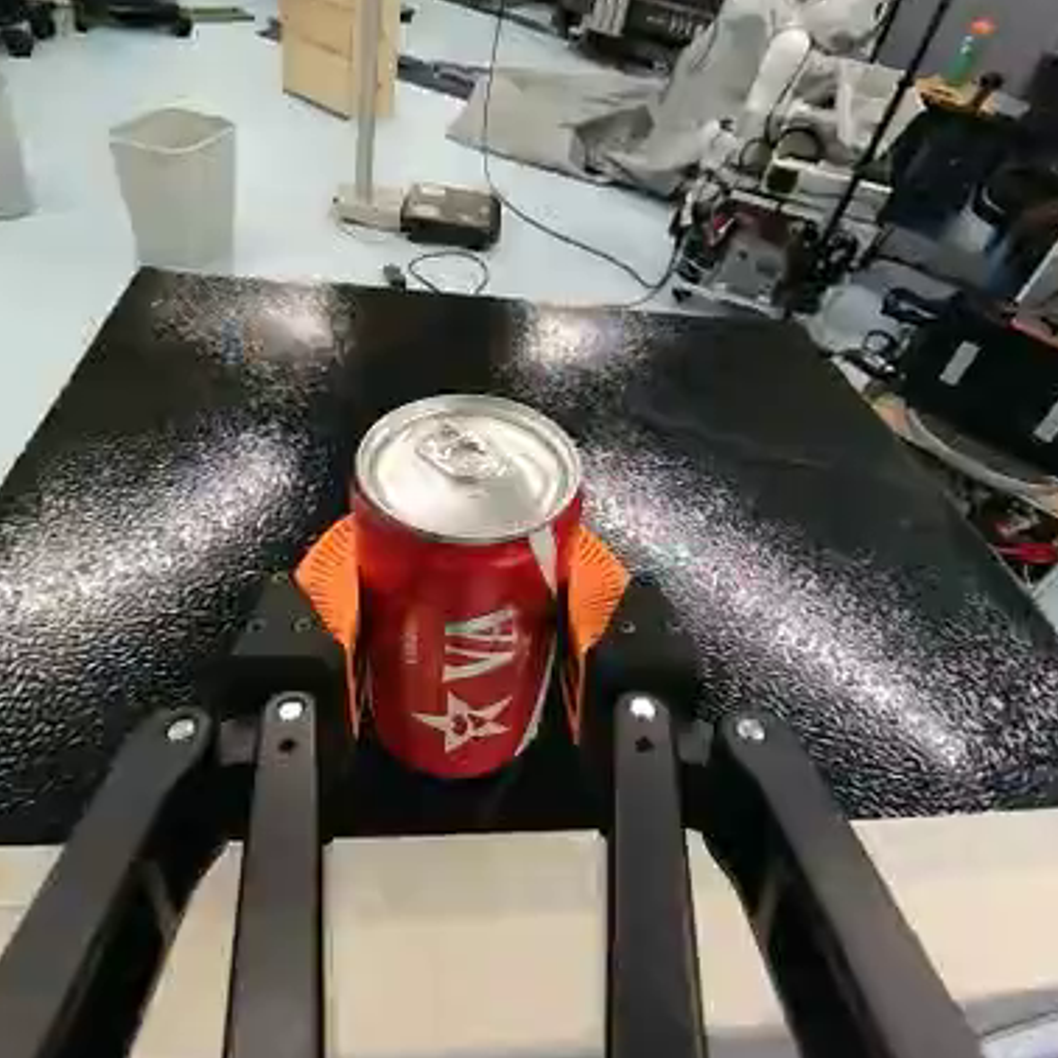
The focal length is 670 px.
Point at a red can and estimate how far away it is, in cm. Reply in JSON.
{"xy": [466, 491], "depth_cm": 16.6}
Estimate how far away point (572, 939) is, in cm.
18.7
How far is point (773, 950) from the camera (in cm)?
10.3
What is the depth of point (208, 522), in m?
0.285
